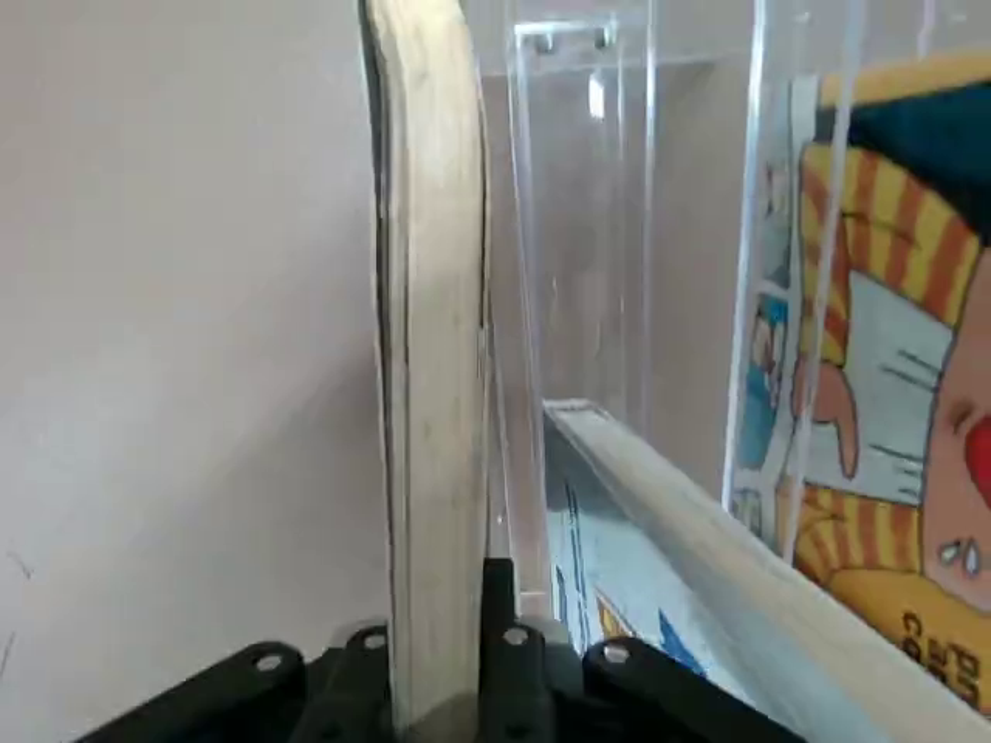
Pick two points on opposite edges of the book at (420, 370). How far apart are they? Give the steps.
Physical span ~ 1.4 cm
Endpoints: (379, 373), (481, 368)
Span in pixels = sqrt((481 - 379)**2 + (373 - 368)**2) = 102 px
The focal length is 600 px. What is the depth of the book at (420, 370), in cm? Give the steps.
Depth = focal length * physical span / span in pixels = 600 * 1.4 / 102 = 8.2 cm
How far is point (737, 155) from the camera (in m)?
0.30
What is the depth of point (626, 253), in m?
0.32
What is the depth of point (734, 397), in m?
0.17
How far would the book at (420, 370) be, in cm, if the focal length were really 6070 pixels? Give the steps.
Depth = focal length * physical span / span in pixels = 6070 * 1.4 / 102 = 83.3 cm
